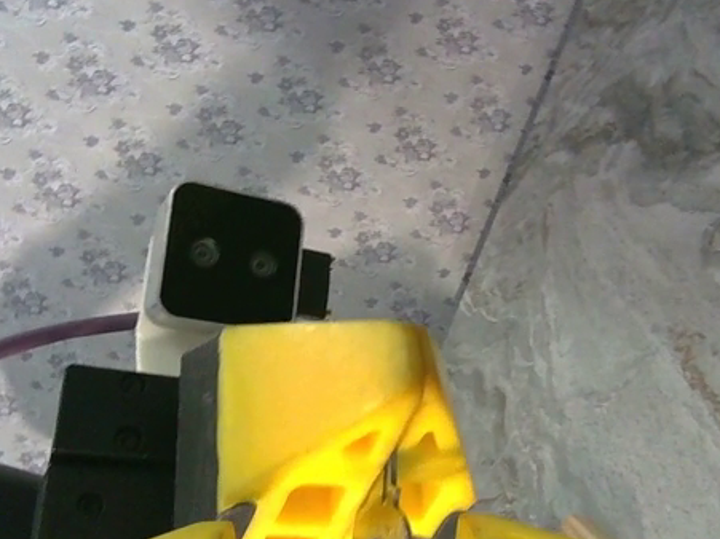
The camera is separated from the surface at (123,158) by 61.2 centimeters.
The depth of the surface at (572,243) is 49.6 centimeters.
In camera coordinates, the surface at (601,117) has a depth of 52.4 centimeters.
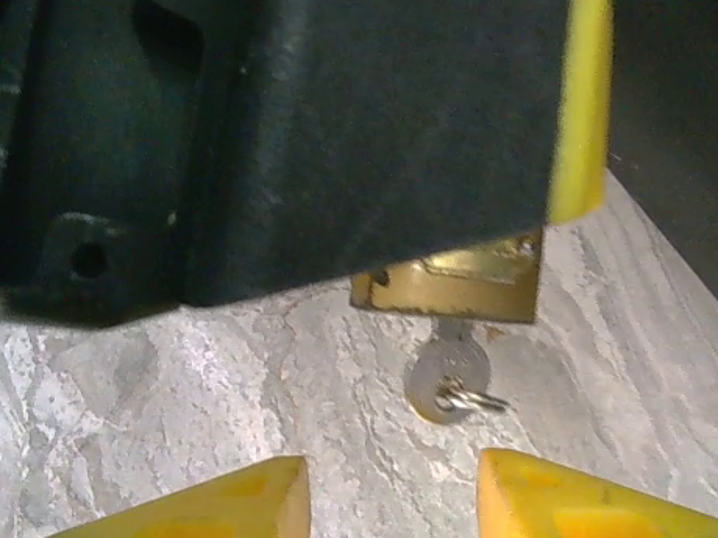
The camera is separated from the surface at (642,382) by 15.2 centimeters.
The depth of the surface at (161,364) is 18.7 centimeters.
In camera coordinates, the surface at (584,477) has a depth of 7.9 centimeters.
